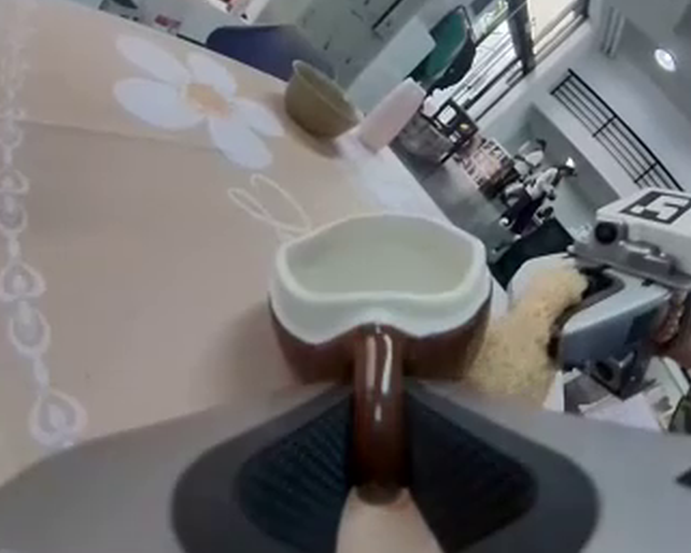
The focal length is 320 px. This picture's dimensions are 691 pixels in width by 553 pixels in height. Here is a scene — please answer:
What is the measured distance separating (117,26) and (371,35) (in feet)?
8.250

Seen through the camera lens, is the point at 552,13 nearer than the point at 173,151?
No

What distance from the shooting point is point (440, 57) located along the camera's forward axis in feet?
8.538

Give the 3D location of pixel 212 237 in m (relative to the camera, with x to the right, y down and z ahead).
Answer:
(-0.076, -0.021, 0.180)

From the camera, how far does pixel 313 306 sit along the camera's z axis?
125mm

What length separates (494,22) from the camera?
2990 millimetres

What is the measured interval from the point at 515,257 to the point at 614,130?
4263mm

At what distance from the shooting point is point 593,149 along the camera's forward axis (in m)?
3.983

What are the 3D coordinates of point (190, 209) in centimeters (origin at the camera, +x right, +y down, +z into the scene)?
(-9.1, -3.6, 17.8)

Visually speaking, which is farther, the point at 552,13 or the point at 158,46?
the point at 552,13

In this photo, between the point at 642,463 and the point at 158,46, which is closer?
the point at 642,463

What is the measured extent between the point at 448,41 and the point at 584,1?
10.043 ft

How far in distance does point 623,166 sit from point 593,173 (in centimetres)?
51.8

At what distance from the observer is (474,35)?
294.2 centimetres

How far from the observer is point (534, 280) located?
0.154 metres

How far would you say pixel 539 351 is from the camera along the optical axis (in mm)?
141

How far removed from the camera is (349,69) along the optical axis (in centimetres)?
229.3
